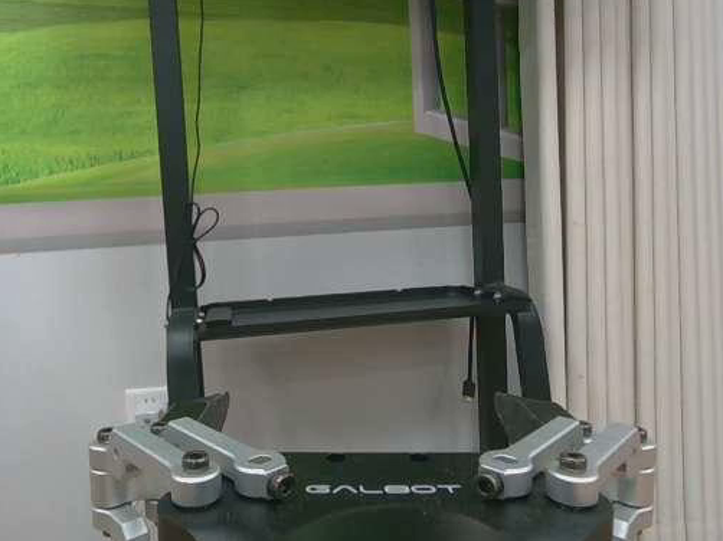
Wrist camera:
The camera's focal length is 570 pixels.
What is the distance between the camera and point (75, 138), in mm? It's about 942 mm away.
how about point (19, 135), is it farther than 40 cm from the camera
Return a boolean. true
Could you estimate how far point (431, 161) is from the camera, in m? Point (431, 161) sits about 1.069 m away.
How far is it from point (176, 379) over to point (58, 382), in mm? Estimated: 362 mm.
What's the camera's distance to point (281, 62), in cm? 100.0 cm, roughly.
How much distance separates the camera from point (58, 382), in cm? 96.7 cm or so.
